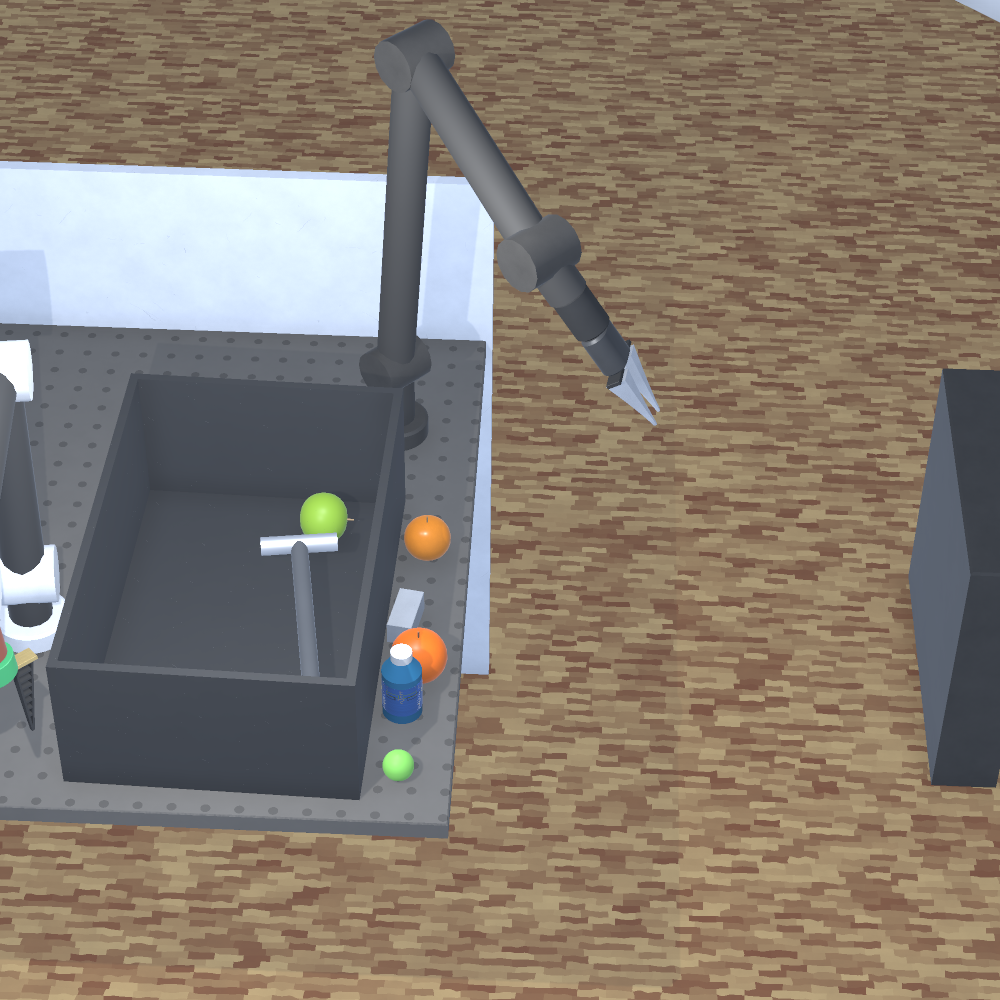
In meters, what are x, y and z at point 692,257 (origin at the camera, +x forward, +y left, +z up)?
(5.583, -0.427, 0.537)

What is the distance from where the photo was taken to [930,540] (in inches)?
179.13

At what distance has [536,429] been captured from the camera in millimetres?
5140

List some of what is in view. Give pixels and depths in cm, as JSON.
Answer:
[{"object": "bottle", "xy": [401, 686], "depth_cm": 342.0}, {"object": "block", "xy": [405, 613], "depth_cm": 358.1}]

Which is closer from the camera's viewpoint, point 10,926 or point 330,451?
point 330,451

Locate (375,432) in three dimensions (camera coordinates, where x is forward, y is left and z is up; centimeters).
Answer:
(370.8, 18.3, 9.9)

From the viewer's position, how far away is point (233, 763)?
333.6cm

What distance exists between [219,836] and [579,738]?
2.187 feet

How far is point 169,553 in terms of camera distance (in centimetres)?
371.5

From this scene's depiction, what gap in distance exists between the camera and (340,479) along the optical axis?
377.5 centimetres

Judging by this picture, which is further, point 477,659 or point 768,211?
point 768,211

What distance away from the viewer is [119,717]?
3292mm

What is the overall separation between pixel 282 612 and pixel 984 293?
2.398m

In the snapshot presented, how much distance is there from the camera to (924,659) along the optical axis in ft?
14.988

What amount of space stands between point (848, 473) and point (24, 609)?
6.736ft

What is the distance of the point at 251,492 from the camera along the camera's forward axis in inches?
149.87

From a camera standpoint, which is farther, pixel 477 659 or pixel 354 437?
pixel 477 659

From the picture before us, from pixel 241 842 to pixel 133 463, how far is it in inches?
35.95
